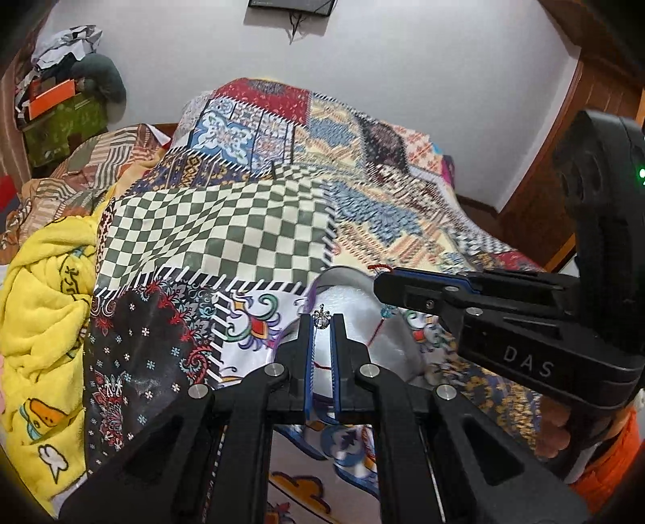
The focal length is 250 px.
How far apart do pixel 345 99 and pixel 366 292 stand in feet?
4.439

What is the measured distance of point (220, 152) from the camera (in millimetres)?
370

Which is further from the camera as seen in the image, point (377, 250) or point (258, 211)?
point (377, 250)

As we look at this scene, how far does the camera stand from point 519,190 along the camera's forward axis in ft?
5.176

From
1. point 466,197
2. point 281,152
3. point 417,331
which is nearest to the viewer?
point 417,331

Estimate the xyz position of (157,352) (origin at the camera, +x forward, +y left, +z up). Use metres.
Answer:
(0.136, 0.116, -0.065)

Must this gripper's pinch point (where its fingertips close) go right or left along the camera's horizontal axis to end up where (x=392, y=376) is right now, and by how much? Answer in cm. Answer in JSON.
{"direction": "right", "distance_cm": 2.3}

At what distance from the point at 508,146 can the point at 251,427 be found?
2219mm

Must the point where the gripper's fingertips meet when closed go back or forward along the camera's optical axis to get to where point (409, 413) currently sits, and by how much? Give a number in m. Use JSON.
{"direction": "back", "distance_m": 0.073}

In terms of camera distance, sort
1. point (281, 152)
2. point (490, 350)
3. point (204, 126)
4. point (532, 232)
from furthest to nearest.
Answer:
point (532, 232) → point (281, 152) → point (204, 126) → point (490, 350)

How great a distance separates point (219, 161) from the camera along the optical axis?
1.212 feet

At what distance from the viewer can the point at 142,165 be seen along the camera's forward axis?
0.373 metres

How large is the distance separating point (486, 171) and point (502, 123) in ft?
1.483

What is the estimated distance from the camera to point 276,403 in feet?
0.221

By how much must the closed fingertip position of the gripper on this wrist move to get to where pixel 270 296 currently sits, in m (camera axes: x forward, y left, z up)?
(0.049, 0.039, 0.007)

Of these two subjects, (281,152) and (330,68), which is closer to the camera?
(281,152)

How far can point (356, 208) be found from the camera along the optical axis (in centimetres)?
26.3

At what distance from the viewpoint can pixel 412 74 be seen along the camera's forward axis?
1.052m

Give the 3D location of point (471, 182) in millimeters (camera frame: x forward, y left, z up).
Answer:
(1689, -1202, 628)

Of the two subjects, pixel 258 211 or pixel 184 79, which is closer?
pixel 258 211

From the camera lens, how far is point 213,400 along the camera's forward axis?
0.205 feet

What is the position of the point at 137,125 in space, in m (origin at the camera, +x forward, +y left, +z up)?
(0.572, 0.636, 0.458)

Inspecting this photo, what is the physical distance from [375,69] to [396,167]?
3.036 ft

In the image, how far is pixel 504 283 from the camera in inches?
4.45

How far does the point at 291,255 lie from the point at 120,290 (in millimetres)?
162

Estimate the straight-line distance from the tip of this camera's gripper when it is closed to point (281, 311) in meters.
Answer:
0.055

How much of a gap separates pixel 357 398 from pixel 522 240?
2141mm
